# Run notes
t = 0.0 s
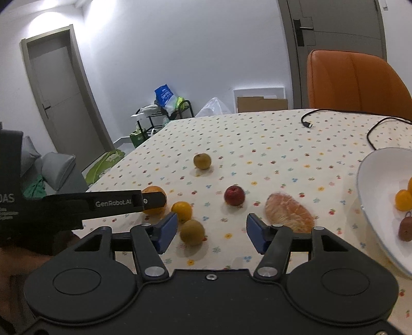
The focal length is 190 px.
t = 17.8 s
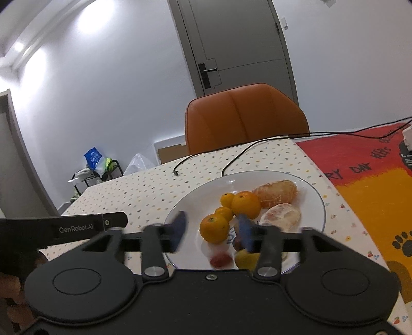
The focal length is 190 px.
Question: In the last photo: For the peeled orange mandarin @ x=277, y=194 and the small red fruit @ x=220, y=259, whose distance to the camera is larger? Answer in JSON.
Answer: {"value": "peeled orange mandarin"}

